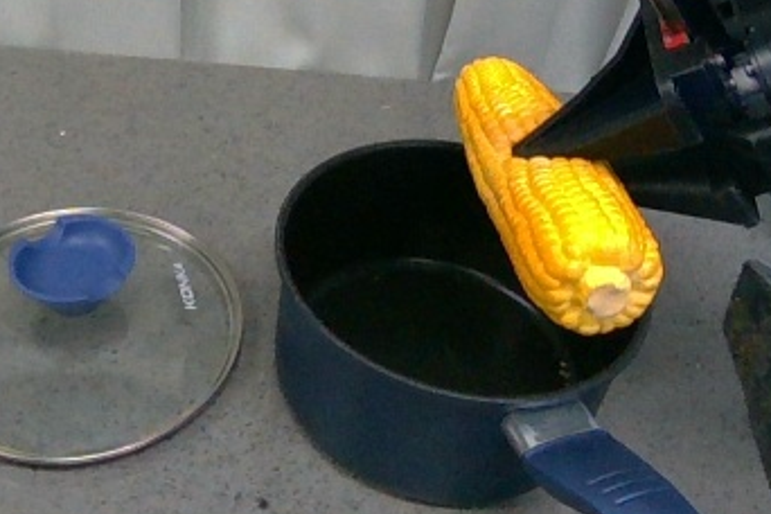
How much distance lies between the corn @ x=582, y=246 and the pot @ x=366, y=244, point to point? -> approximately 208 mm
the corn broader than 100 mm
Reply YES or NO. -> NO
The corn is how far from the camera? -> approximately 308 mm
